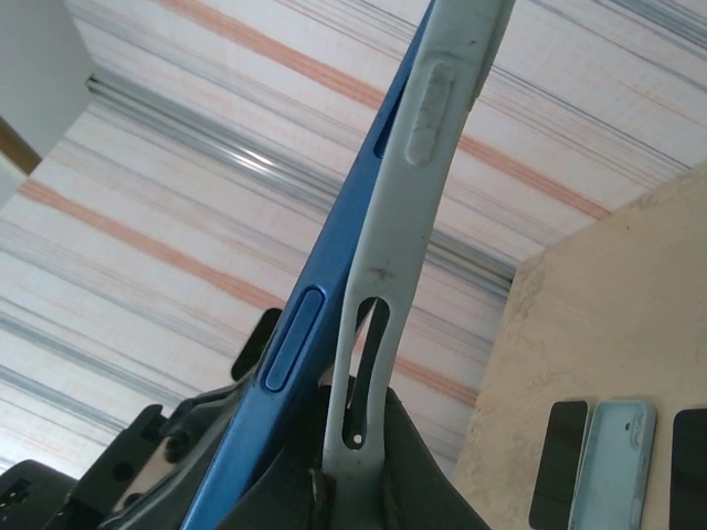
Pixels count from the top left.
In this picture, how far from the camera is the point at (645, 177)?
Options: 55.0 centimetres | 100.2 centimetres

55.0 centimetres

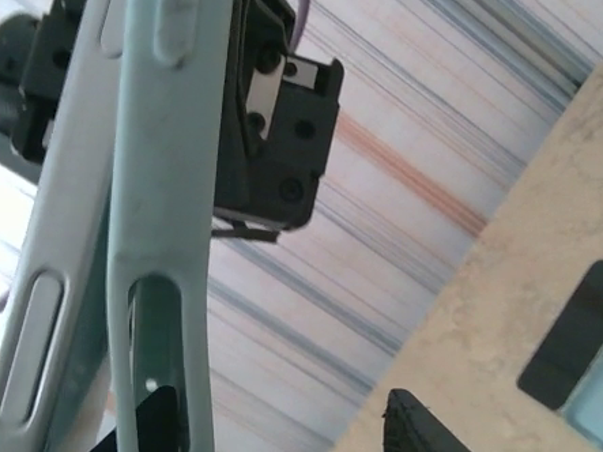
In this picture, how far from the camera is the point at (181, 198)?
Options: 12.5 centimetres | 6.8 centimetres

6.8 centimetres

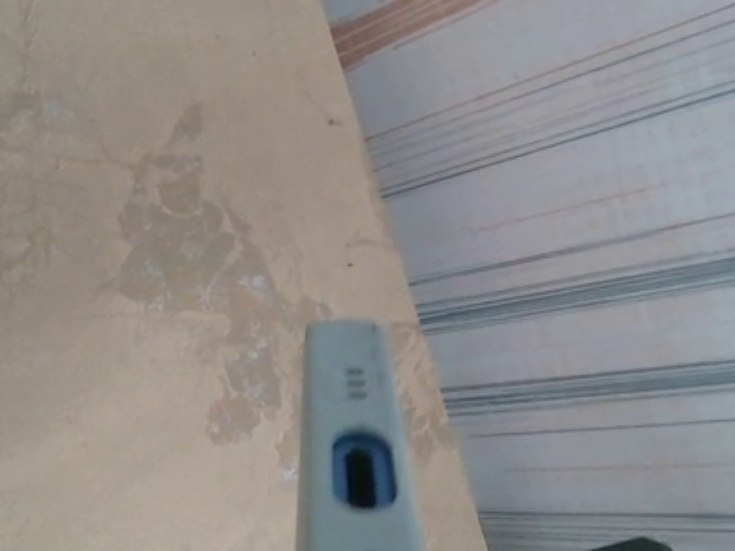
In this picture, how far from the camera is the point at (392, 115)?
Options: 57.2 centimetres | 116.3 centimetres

57.2 centimetres

